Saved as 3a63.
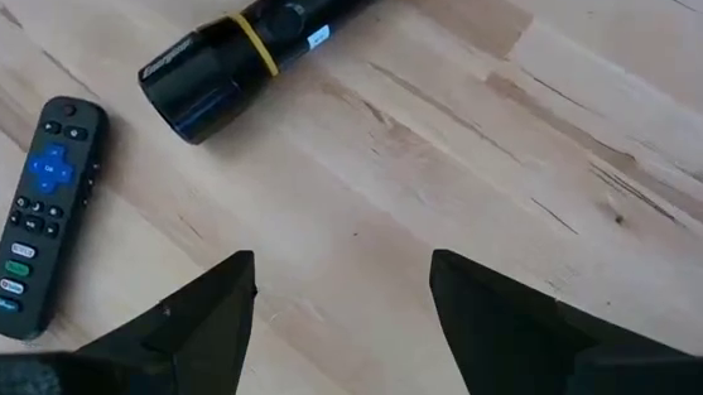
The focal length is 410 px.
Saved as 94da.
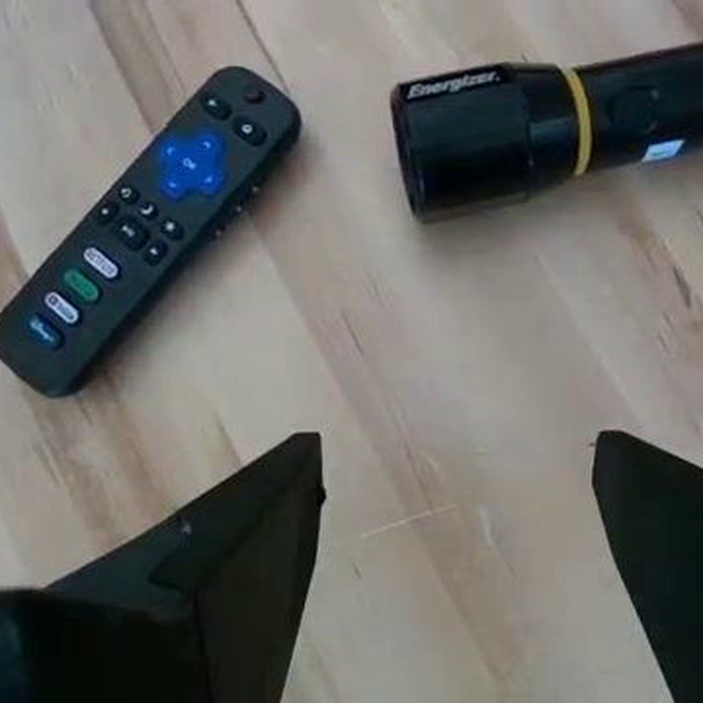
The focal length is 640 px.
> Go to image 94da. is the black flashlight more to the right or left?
right
